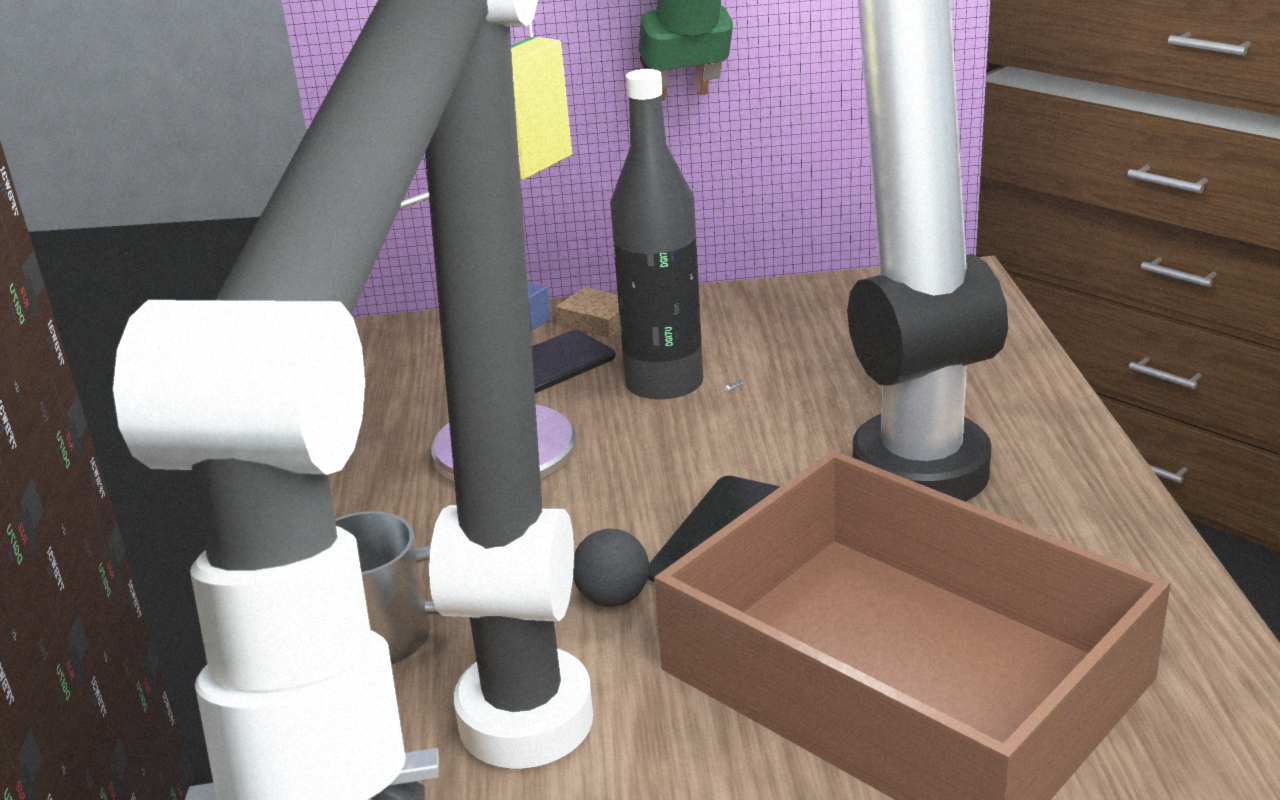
Need to know if the box at (590,312) is further from the camera than the ball at (610,567).
yes
In the actual world, the bin at (914,629) is how far from pixel (462,598), in inches?
13.5 in
How far from the camera would you say the bin at (914,629) is, in inches?
40.1 in
